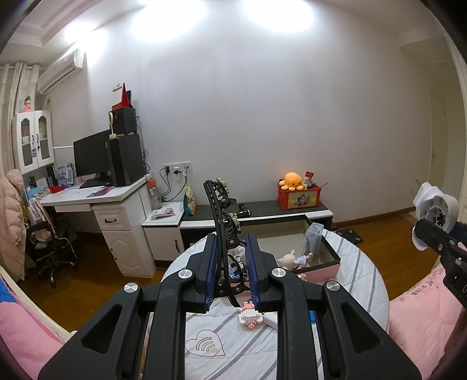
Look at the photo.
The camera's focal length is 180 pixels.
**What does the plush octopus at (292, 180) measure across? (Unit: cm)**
19 cm.

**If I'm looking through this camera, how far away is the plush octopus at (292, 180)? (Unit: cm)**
131 cm.

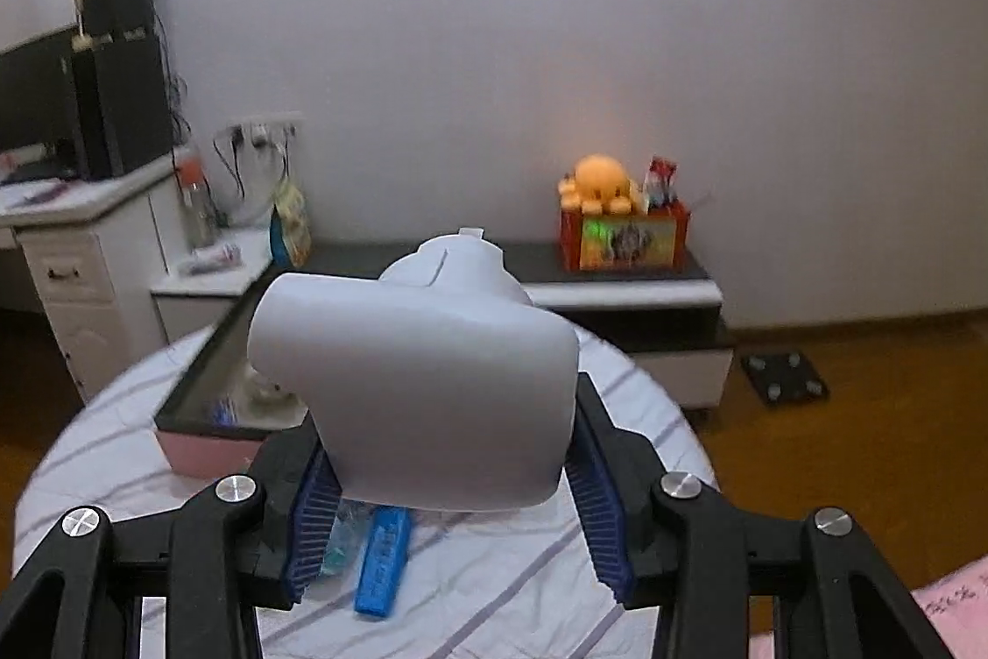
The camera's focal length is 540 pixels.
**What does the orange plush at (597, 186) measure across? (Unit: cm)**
20 cm.

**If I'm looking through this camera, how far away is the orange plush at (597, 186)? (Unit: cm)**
128 cm.

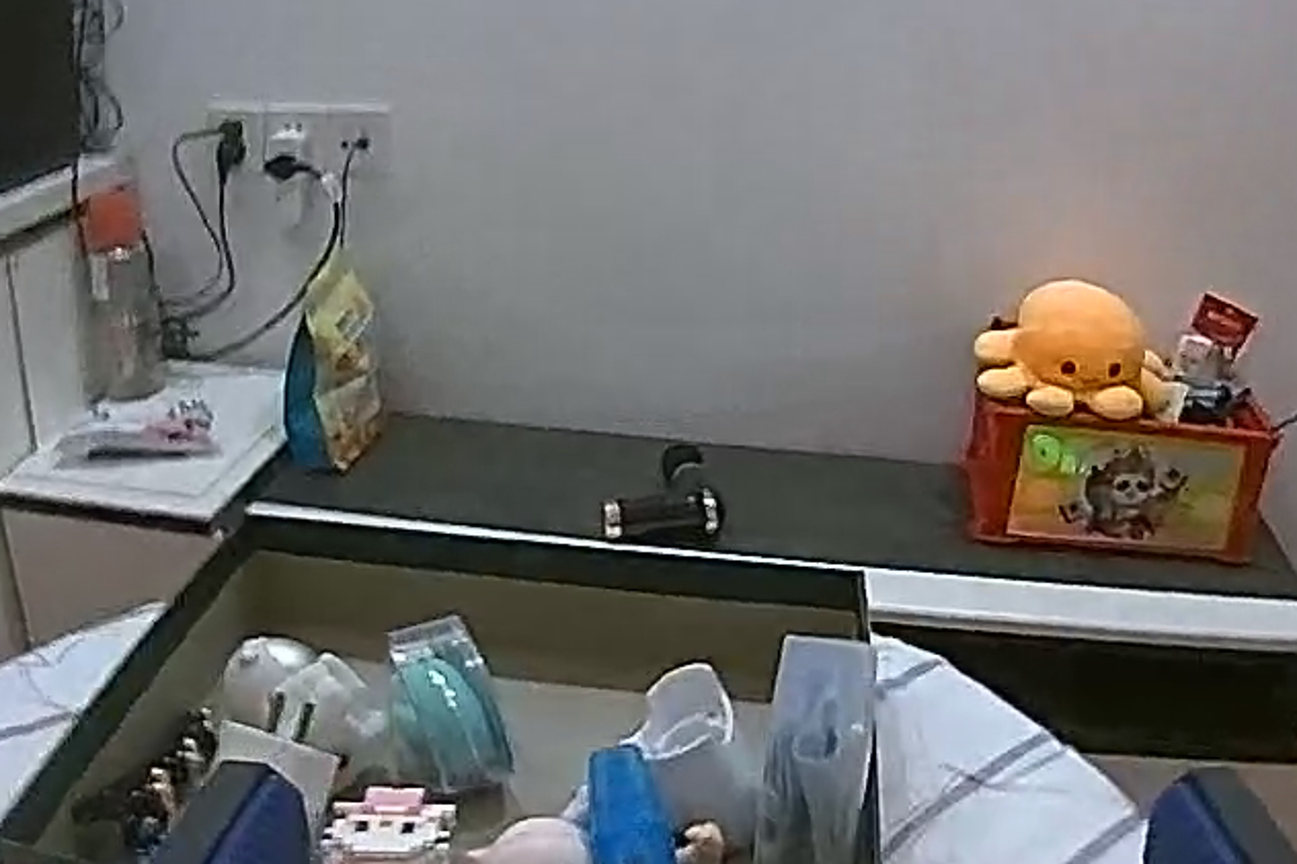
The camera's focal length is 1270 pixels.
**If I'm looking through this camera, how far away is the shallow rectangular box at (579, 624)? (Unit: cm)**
54 cm.

